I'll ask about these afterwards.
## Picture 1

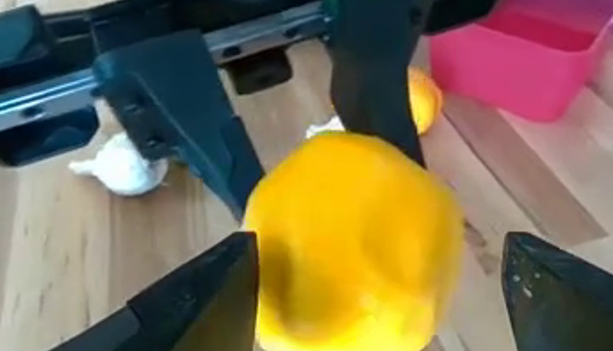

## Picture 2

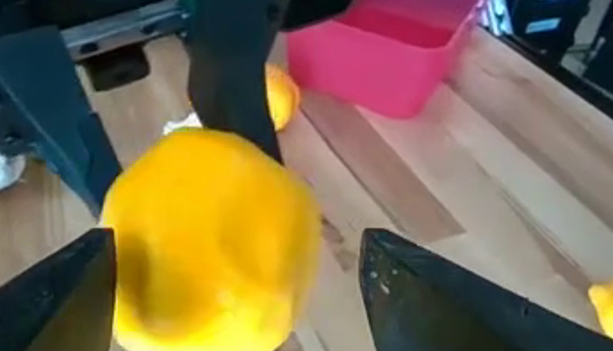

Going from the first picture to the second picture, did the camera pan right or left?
Right.

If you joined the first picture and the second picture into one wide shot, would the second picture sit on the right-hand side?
Yes.

